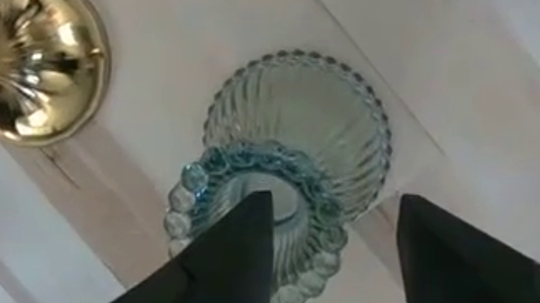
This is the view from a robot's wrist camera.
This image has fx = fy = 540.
To land the fingertips on the gold holder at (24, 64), translate the gripper 108 mm to the left, 6 mm up and 98 mm forward.
